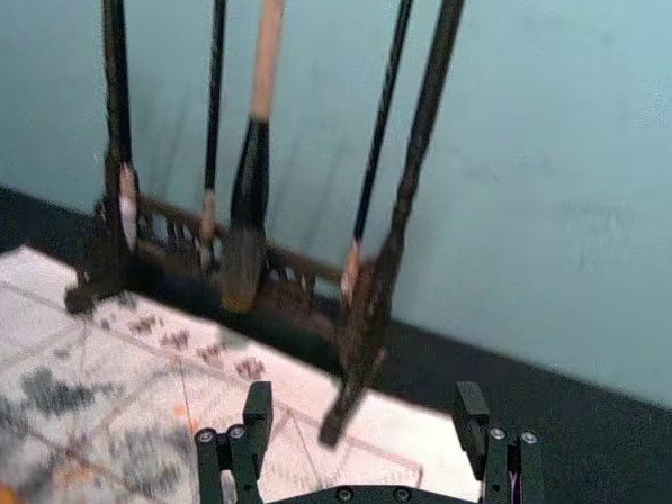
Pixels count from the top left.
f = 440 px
Between the spot at pixel <346, 192> and the spot at pixel <79, 403>, the more distant from the lens is the spot at pixel <346, 192>.
As for the spot at pixel <302, 244> and the spot at pixel <244, 371>, the farther away is the spot at pixel <302, 244>.
The nearer to the camera, of the spot at pixel <157, 250> and the spot at pixel <181, 88>, is the spot at pixel <157, 250>.
